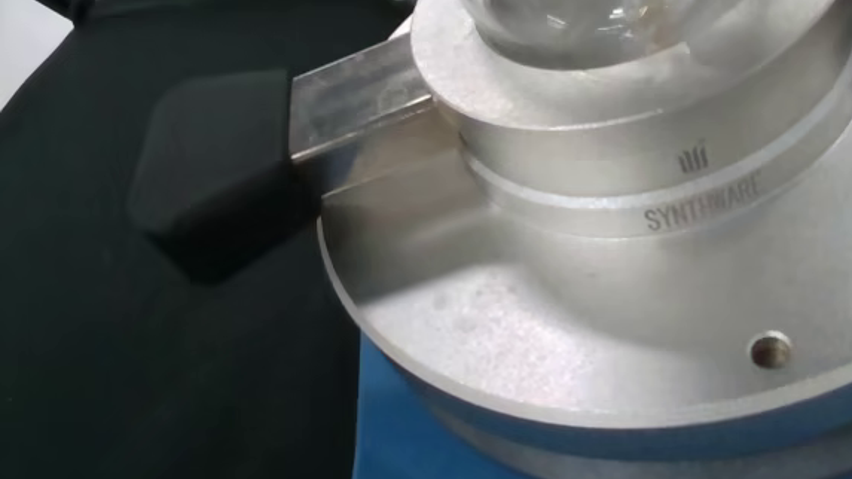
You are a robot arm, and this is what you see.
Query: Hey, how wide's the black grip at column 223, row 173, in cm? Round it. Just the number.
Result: 3
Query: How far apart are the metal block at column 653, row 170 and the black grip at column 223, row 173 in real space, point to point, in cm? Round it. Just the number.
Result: 8
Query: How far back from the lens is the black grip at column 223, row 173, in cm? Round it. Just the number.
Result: 17
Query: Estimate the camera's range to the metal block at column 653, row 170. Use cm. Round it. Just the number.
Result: 14
